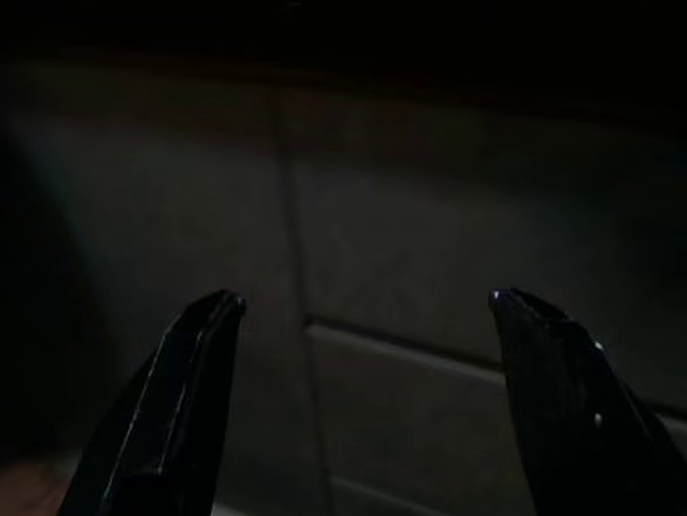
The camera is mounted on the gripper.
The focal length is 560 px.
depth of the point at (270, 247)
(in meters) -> approximately 0.341 m
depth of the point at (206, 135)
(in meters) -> approximately 0.294 m
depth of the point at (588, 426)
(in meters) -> approximately 0.077 m
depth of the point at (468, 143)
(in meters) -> approximately 0.244 m
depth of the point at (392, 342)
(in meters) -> approximately 0.367 m
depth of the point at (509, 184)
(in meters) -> approximately 0.251 m
